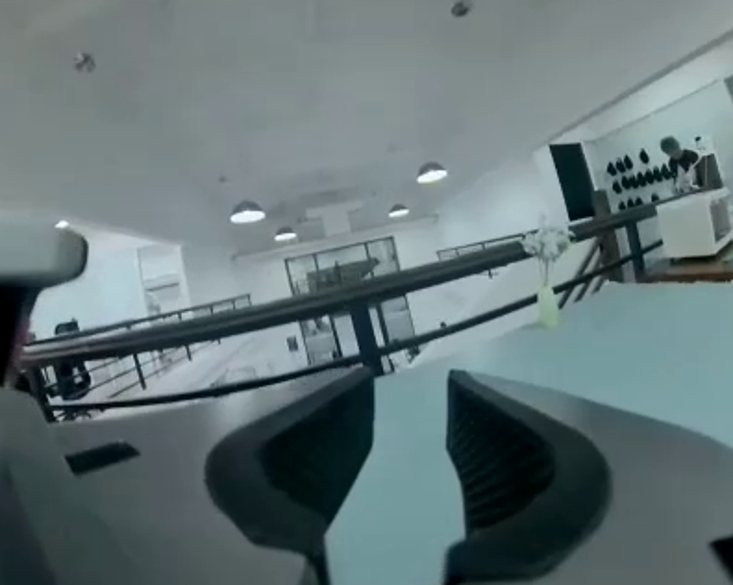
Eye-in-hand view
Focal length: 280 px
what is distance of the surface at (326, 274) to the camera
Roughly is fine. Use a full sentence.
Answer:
The camera is separated from the surface at (326, 274) by 835 cm.
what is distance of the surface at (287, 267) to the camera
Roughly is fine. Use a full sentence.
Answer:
The camera is separated from the surface at (287, 267) by 830 cm.
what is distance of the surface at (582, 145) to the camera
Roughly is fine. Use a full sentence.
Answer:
The camera is separated from the surface at (582, 145) by 350 cm.
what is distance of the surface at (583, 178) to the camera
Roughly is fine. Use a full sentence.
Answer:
The camera is separated from the surface at (583, 178) by 351 cm.
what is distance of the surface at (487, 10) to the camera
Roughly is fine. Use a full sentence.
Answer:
The camera is separated from the surface at (487, 10) by 195 cm.
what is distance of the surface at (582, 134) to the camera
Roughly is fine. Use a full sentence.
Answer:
The camera is separated from the surface at (582, 134) by 341 cm.
